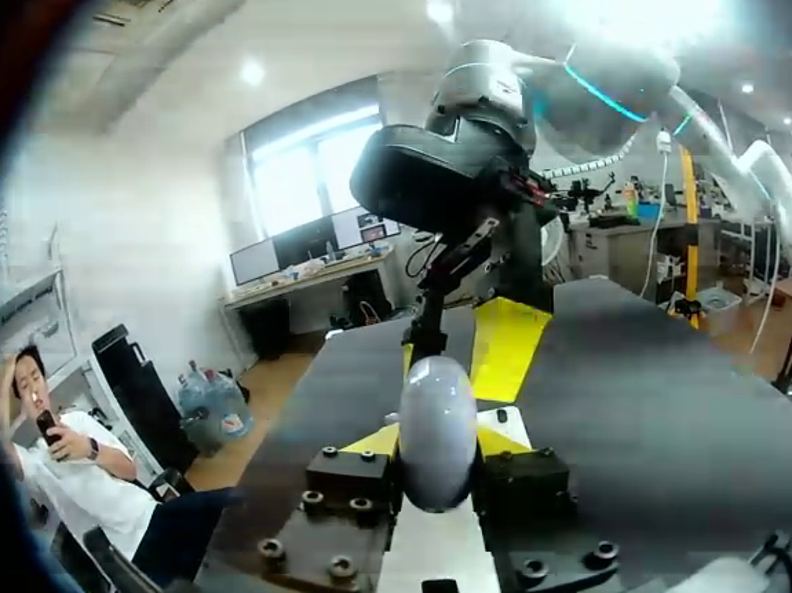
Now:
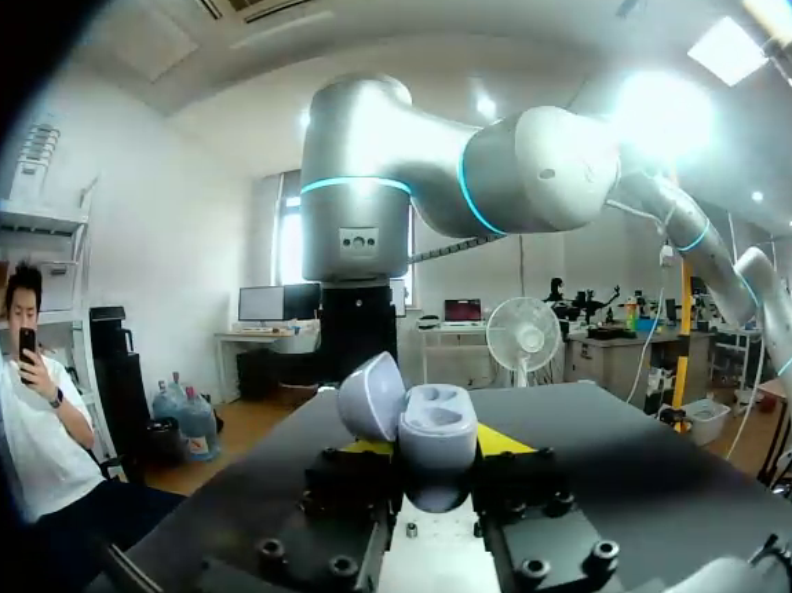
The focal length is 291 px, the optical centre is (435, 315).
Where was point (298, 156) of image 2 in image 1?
[256, 107]
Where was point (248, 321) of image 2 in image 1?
[246, 283]
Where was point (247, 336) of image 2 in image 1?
[249, 298]
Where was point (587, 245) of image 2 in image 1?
hidden
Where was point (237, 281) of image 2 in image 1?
[226, 247]
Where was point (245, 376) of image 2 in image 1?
[257, 337]
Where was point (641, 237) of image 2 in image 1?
hidden
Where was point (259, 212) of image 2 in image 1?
[230, 174]
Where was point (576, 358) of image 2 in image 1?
[581, 248]
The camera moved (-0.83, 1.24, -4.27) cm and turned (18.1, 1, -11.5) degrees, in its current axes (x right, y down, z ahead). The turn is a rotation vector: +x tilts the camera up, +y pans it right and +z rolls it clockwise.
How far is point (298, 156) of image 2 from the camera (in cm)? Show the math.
Same point in image 1: (256, 107)
Lens distortion: too large to triangulate
Depth ≈ 246.0 cm
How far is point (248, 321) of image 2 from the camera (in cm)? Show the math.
Same point in image 1: (246, 283)
Lens distortion: too large to triangulate
Depth ≈ 251.0 cm
